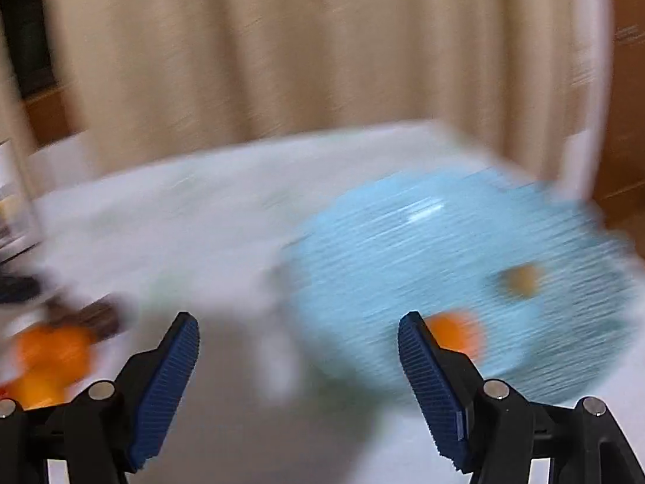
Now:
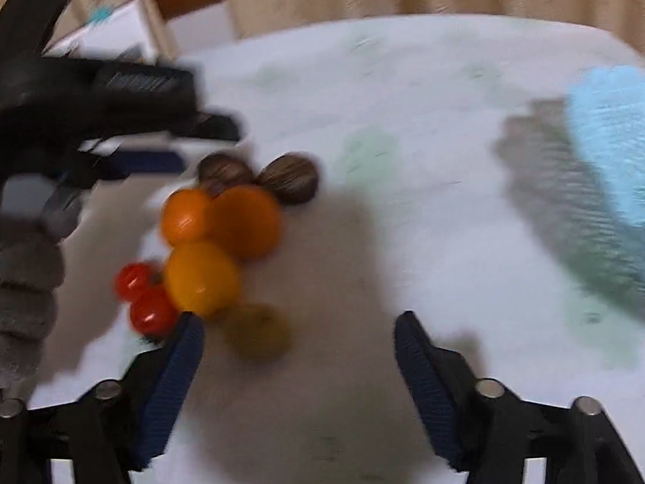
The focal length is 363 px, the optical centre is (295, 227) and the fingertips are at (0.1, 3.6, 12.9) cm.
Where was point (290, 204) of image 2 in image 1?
[103, 339]
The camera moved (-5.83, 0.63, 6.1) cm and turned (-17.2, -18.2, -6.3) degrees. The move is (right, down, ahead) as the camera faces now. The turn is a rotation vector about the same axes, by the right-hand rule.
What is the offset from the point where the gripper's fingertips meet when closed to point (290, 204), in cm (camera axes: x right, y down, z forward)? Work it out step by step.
In image 1: (103, 339)
Lens distortion: too large to triangulate
Estimated depth: about 21.6 cm
Right of the camera = (x - centre x) * depth / focal length = (290 - 295) * 21.6 / 363 = -0.3 cm
Down from the camera = (y - centre y) * depth / focal length = (204 - 227) * 21.6 / 363 = -1.4 cm
Offset = (right, down, depth) - fingertips = (-0.3, -1.4, 21.6) - (0.1, 3.6, 12.9) = (-0.4, -5.0, 8.7) cm
Between the fingers? no
